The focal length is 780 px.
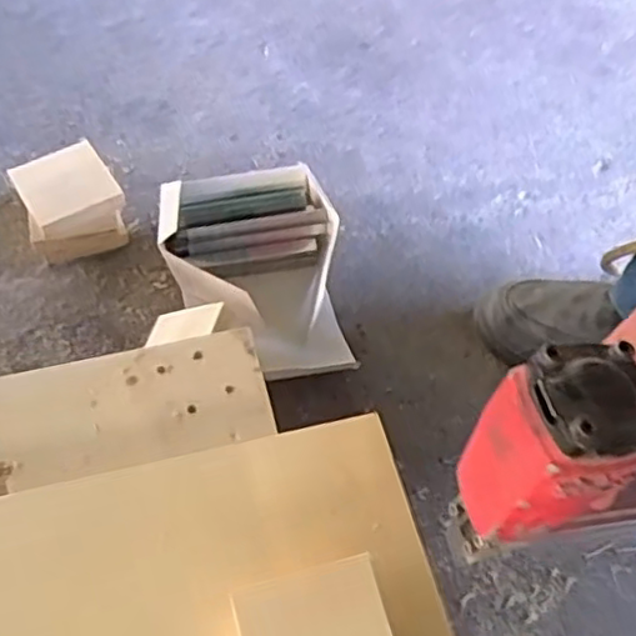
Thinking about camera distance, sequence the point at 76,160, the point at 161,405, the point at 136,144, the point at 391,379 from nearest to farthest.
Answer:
the point at 161,405 → the point at 391,379 → the point at 76,160 → the point at 136,144

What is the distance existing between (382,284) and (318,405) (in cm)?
14.9

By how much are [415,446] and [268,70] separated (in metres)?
0.457

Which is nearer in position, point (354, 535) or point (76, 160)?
point (354, 535)

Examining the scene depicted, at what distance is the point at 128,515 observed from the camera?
42.6cm

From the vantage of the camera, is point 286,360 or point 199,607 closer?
point 199,607

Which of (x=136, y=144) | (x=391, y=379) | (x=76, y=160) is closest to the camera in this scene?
(x=391, y=379)

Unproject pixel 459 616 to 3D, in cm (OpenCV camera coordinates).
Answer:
(9.8, 20.7, 52.4)

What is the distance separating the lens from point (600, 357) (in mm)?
289

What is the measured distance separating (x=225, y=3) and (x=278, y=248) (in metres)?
0.374

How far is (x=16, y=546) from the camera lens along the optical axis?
41.3 centimetres

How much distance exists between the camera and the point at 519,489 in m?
0.289

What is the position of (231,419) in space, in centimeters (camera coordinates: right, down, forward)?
(-5.4, 6.4, 48.6)

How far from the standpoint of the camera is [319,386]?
599 millimetres

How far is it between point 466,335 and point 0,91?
0.517 meters

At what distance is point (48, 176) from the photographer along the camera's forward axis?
0.665 meters

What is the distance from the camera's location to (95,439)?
1.578ft

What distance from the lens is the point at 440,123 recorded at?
806mm

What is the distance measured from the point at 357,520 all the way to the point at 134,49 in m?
0.607

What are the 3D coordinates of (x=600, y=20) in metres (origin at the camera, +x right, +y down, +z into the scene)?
(0.323, -0.337, 0.915)

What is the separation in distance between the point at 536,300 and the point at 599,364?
334mm

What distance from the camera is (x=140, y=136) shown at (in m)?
0.769

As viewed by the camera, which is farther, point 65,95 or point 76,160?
point 65,95
